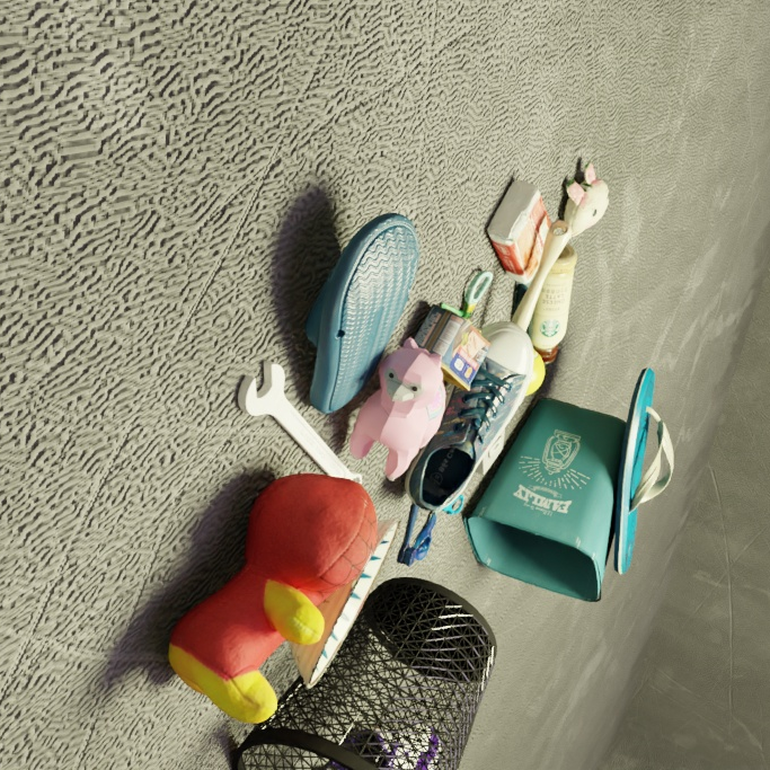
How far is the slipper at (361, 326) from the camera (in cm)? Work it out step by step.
Edge pixels: (407, 218), (310, 404)
Real size across the line of sight ≈ 17.9 cm
Apparent size = sqrt((407 - 310)^2 + (404 - 218)^2) = 210 px
Focal length ≈ 1030 px
Distance from the camera = focal length * real size / apparent size = 1030 * 17.9 / 210 = 87.8 cm
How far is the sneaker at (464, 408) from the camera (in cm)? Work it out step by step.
Edge pixels: (520, 327), (426, 510)
Real size across the line of sight ≈ 22.9 cm
Apparent size = sqrt((520 - 426)^2 + (510 - 327)^2) = 206 px
Distance from the camera = focal length * real size / apparent size = 1030 * 22.9 / 206 = 114.5 cm
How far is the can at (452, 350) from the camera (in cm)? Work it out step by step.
Edge pixels: (426, 314), (478, 370)
Real size across the line of sight ≈ 8.1 cm
Apparent size = sqrt((478 - 426)^2 + (370 - 314)^2) = 76 px
Distance from the camera = focal length * real size / apparent size = 1030 * 8.1 / 76 = 109.8 cm
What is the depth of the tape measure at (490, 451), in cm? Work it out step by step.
Edge pixels: (505, 432), (479, 471)
Real size across the line of sight ≈ 6.3 cm
Apparent size = sqrt((505 - 479)^2 + (471 - 432)^2) = 47 px
Distance from the camera = focal length * real size / apparent size = 1030 * 6.3 / 47 = 138.1 cm
